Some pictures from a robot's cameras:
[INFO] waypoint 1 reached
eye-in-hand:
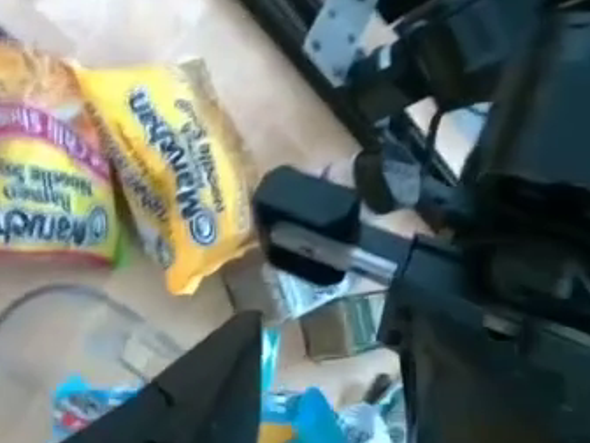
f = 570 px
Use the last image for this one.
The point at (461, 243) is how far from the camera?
18.9 centimetres.
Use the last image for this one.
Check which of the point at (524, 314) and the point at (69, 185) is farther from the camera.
The point at (69, 185).
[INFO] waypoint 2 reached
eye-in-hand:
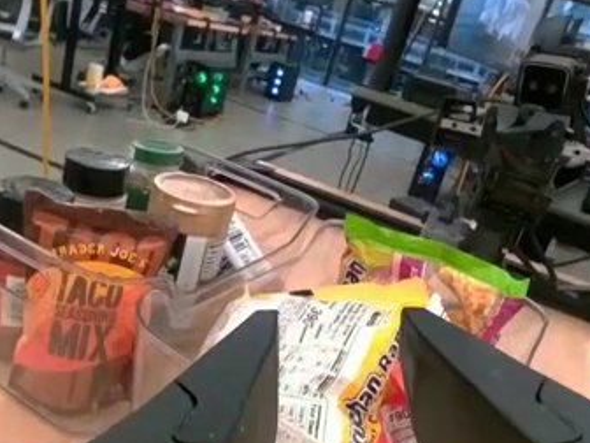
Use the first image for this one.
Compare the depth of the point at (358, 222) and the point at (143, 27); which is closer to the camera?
The point at (358, 222).
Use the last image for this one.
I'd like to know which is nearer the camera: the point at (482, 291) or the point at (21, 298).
The point at (21, 298).
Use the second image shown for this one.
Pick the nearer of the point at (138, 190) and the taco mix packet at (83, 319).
The taco mix packet at (83, 319).
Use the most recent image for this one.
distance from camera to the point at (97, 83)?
418.3 centimetres.
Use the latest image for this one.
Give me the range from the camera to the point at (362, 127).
122.2 centimetres.
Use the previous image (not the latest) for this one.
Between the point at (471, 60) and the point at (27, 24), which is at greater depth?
The point at (471, 60).
